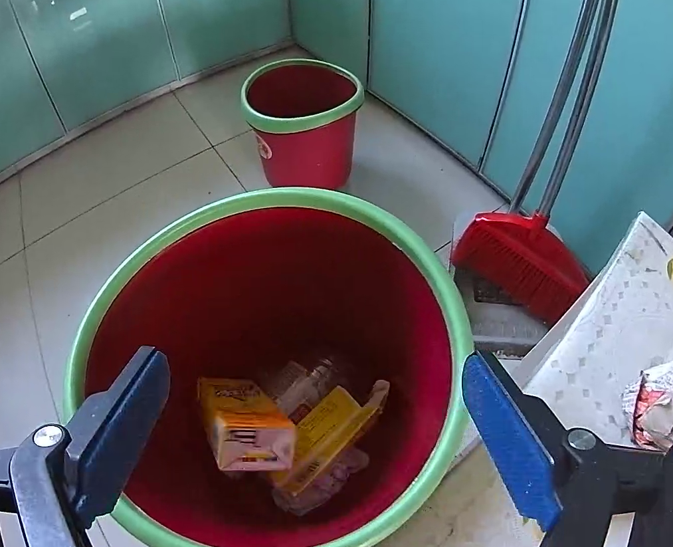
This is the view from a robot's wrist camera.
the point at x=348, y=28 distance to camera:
98.0 cm
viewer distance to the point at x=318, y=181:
84.3 cm
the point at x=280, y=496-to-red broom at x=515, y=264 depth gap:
33.5 cm
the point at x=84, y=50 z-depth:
87.5 cm
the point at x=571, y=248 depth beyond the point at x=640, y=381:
54.1 cm
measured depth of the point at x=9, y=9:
63.5 cm
